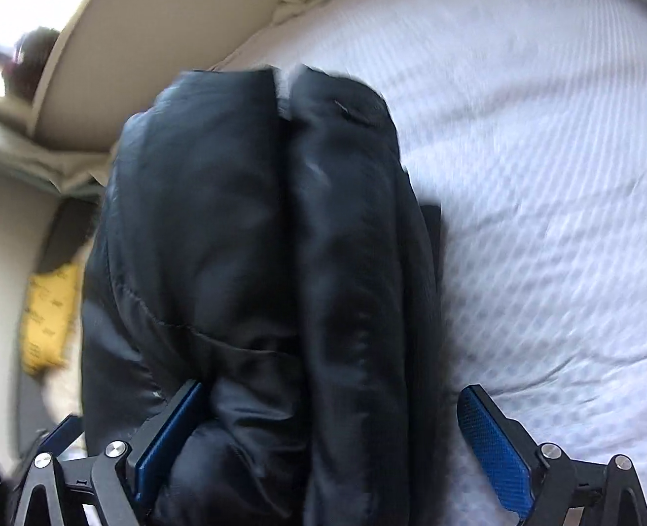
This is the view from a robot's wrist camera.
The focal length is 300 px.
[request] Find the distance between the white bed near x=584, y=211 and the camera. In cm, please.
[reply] 9.4 centimeters.
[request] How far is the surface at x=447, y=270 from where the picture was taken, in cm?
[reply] 12.6 centimeters.
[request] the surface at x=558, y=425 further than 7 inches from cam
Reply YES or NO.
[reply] NO.
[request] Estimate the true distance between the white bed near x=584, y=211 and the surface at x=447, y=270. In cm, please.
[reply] 7.1 centimeters.
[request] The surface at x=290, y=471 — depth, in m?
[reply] 0.073 meters.
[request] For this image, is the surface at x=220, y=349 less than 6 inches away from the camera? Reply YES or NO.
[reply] YES.
